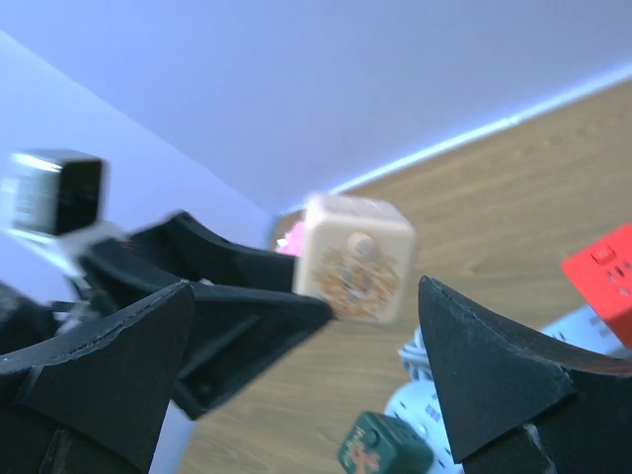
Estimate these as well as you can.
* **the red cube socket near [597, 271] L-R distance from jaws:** Right: 8.3 inches.
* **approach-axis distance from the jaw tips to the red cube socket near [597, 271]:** 3.2 inches.
